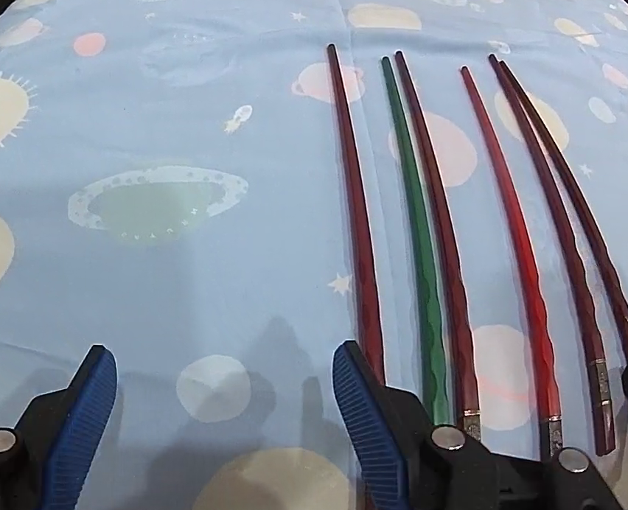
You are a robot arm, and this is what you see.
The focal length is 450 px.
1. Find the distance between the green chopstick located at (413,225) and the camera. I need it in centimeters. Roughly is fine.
about 19 cm
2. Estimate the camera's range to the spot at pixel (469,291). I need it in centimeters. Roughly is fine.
about 18 cm
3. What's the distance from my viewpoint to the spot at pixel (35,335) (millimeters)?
about 143 mm
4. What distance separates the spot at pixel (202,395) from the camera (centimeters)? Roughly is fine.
about 14 cm
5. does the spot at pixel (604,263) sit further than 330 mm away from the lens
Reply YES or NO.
NO
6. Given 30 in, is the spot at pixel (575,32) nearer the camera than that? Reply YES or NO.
YES
